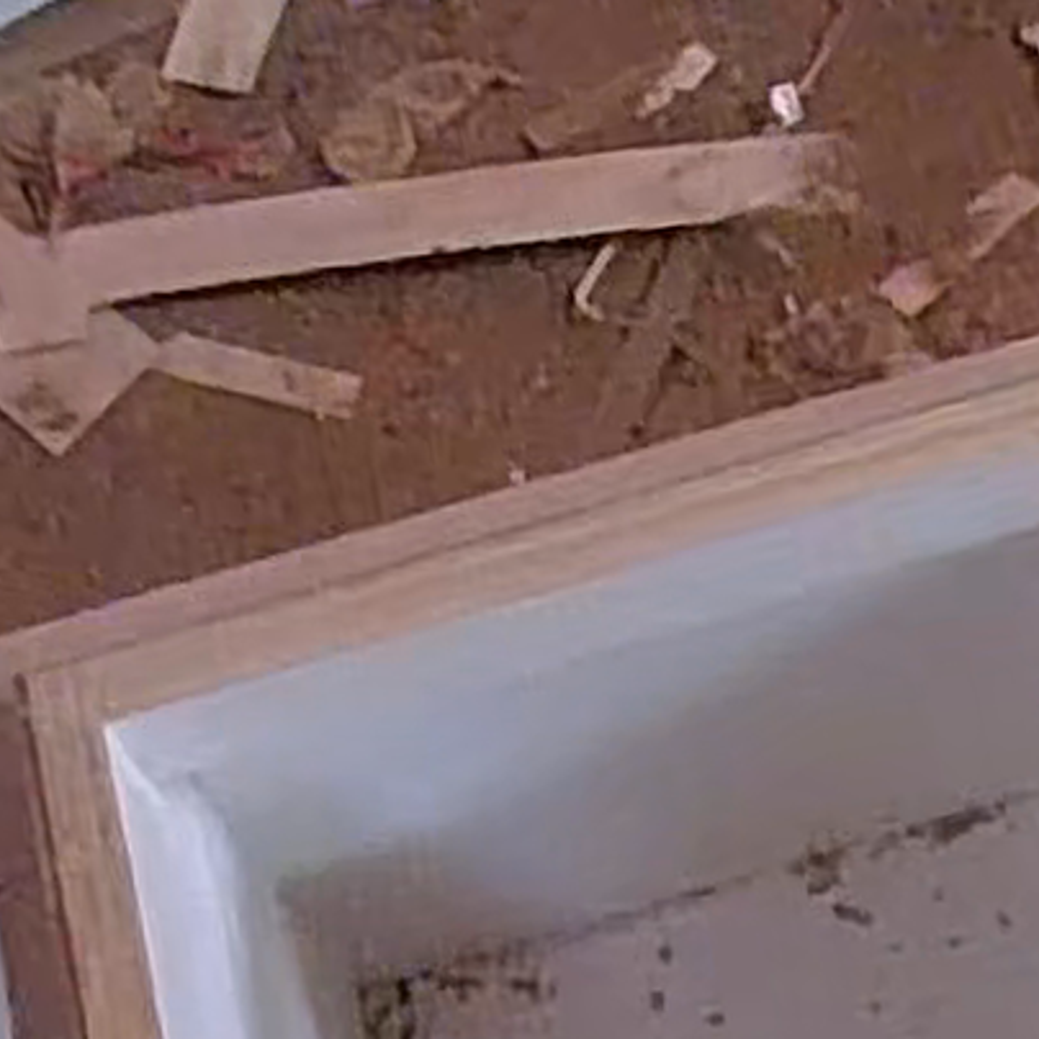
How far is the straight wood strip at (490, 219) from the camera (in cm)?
92.0
